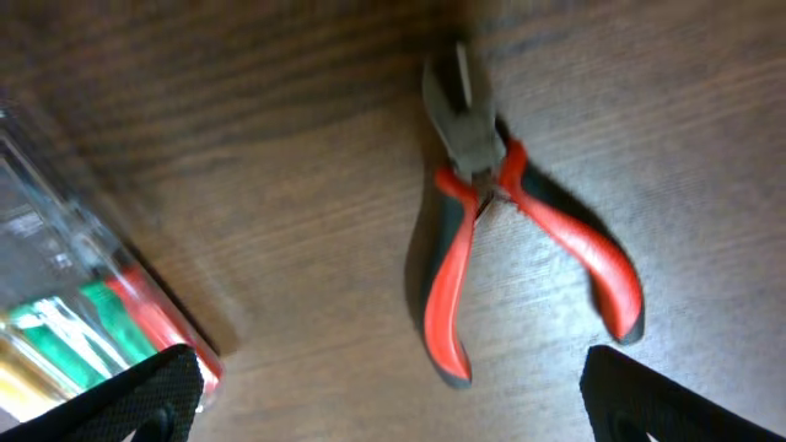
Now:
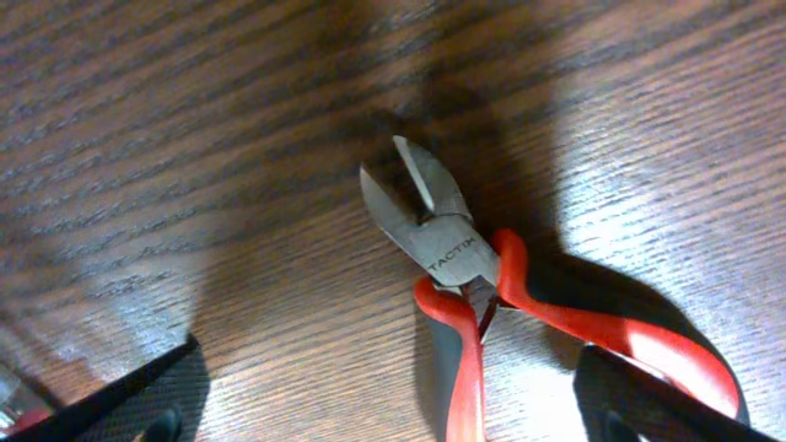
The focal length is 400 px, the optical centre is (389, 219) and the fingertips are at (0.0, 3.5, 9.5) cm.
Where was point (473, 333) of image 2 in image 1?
[473, 213]
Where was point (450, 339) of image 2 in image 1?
[455, 212]
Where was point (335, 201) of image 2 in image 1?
[378, 102]
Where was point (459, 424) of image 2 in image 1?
[441, 288]
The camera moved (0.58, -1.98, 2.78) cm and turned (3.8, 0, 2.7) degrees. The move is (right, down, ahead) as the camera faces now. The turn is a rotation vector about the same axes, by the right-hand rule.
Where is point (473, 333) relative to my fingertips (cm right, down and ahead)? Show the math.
In image 1: (473, 213)
Lens distortion: small
With the camera's turn undone = (473, 213) rotated by (-3.8, 0, -2.7) degrees = (473, 236)
Shift in y = 236 − 333 = -97 px
Pixels from centre = 236 − 219 = 17 px
Depth = (focal length × move down − pixels from centre × move ahead) / shift = (400 × (-1.98) − 17 × 2.78) / (-97) = (-792 − 47.26) / (-97) = -839.26 / (-97) = 8.7 cm
Right of the camera = (x − centre x) × depth / focal length = (473 − 389) × 8.7 / 400 = 1.8 cm
Down from the camera = (y − centre y) × depth / focal length = (333 − 219) × 8.7 / 400 = 2.5 cm
From the fingertips = (right, down, depth) − fingertips = (1.8, 2.5, 8.7) − (0.0, 3.5, 9.5) = (1.8, -1.0, -0.8) cm
Is that point where the fingertips would close? maybe
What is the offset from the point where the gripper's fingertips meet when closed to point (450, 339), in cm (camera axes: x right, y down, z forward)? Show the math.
In image 1: (455, 212)
Lens distortion: small
With the camera's turn undone = (455, 212) rotated by (-3.8, 0, -2.7) degrees = (455, 235)
Shift in y = 235 − 339 = -104 px
Pixels from centre = 235 − 219 = 16 px
Depth = (focal length × move down − pixels from centre × move ahead) / shift = (400 × (-1.98) − 16 × 2.78) / (-104) = (-792 − 44.48) / (-104) = -836.48 / (-104) = 8.0 cm
Right of the camera = (x − centre x) × depth / focal length = (450 − 389) × 8.0 / 400 = 1.2 cm
Down from the camera = (y − centre y) × depth / focal length = (339 − 219) × 8.0 / 400 = 2.4 cm
From the fingertips = (right, down, depth) − fingertips = (1.2, 2.4, 8.0) − (0.0, 3.5, 9.5) = (1.2, -1.1, -1.5) cm
Is that point where the fingertips would close? maybe
